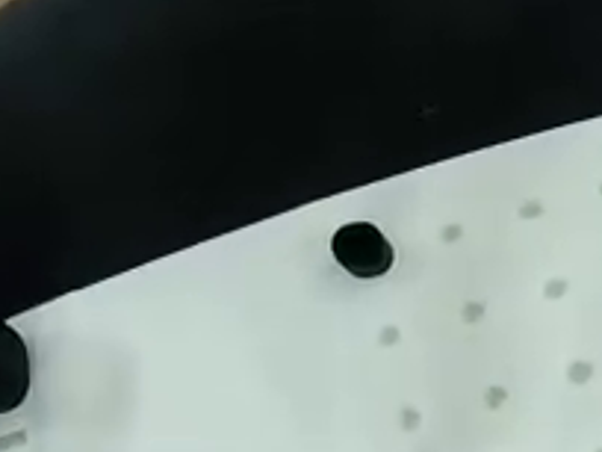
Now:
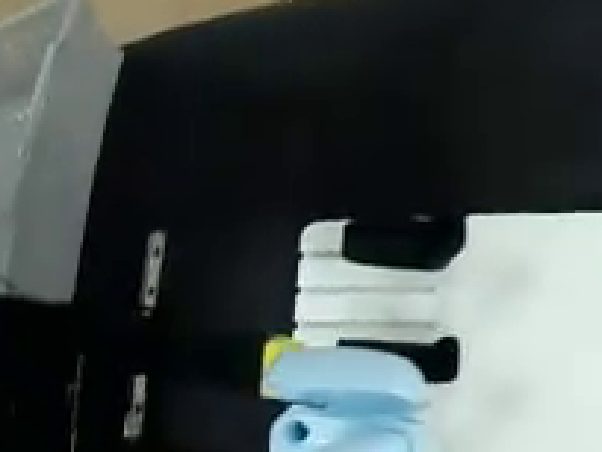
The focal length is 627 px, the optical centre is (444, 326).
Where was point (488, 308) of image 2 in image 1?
[95, 442]
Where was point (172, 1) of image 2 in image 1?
out of view
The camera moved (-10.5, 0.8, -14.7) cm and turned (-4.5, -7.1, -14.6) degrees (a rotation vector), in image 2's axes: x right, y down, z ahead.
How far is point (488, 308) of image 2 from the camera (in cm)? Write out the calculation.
Same point in image 1: (95, 442)
Lens distortion: too large to triangulate
Depth ≈ 31.2 cm
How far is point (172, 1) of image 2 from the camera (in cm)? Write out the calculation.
Same point in image 1: out of view, so can't triangulate
Depth ≈ 146.1 cm
